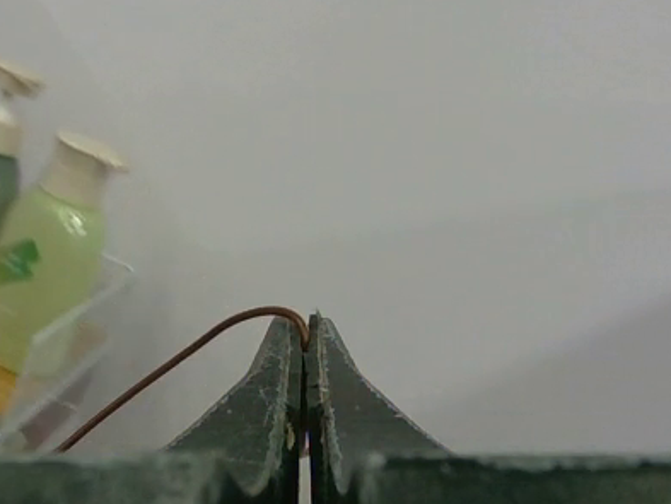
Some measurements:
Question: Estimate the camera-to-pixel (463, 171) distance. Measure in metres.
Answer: 0.616 m

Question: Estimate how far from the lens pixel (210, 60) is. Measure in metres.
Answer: 0.625 m

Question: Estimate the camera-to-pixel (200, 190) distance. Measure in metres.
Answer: 0.645 m

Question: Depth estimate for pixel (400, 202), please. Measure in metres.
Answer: 0.626 m

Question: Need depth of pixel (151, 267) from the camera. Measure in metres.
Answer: 0.661 m

